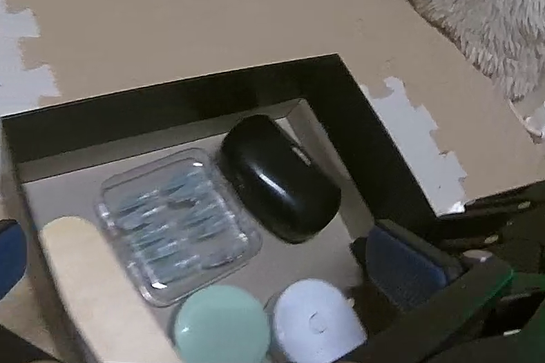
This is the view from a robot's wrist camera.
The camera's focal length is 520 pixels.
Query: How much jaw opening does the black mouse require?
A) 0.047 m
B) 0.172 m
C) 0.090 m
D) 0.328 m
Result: A
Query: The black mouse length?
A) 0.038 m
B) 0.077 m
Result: B
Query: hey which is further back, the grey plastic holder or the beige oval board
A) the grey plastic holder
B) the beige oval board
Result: A
